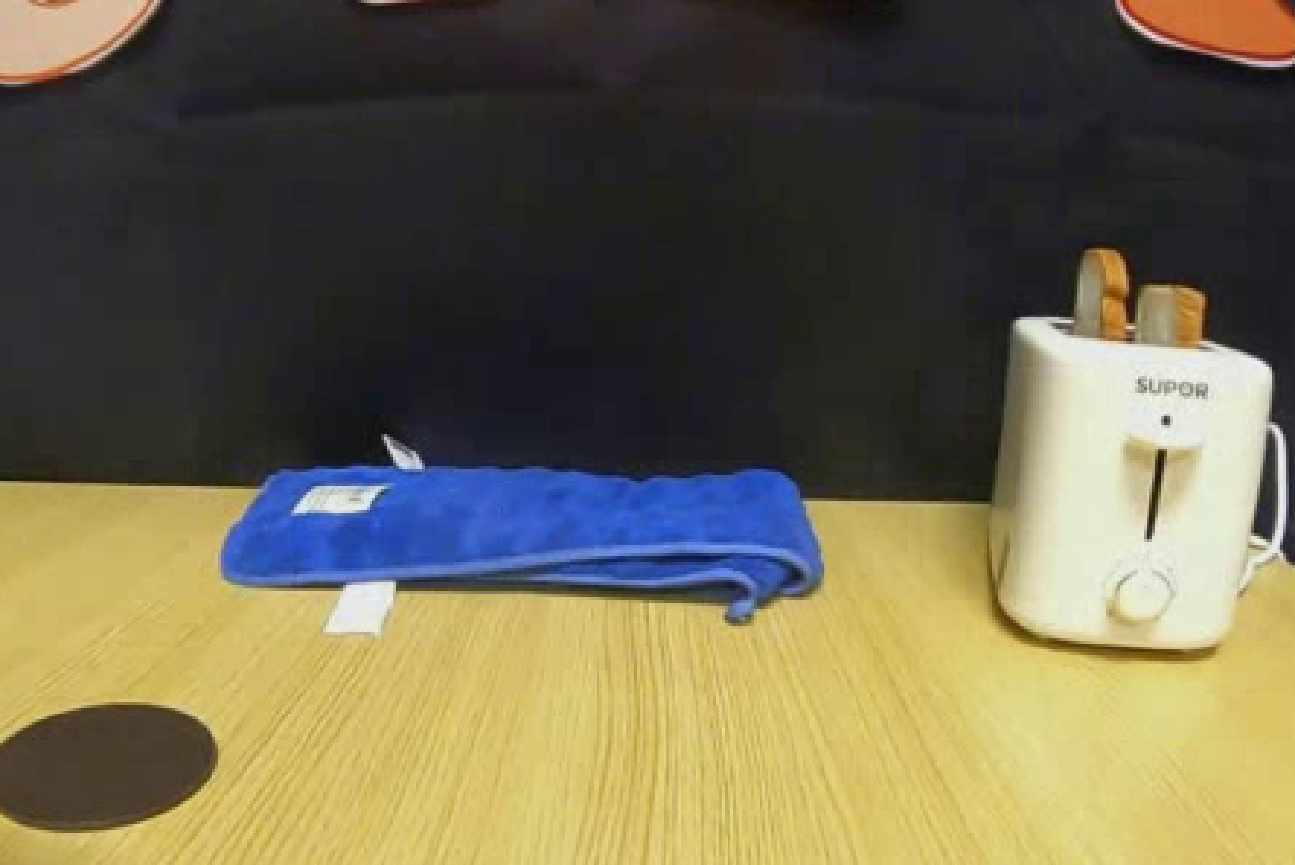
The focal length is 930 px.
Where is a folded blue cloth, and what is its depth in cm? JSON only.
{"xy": [519, 534], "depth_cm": 52.3}
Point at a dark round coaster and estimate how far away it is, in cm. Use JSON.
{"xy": [100, 767], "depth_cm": 31.5}
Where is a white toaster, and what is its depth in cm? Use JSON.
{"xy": [1136, 484], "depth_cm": 37.7}
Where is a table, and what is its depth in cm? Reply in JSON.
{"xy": [1014, 834], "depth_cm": 27.1}
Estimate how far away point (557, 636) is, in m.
0.451
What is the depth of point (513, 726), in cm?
36.2
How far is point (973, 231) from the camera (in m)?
0.558
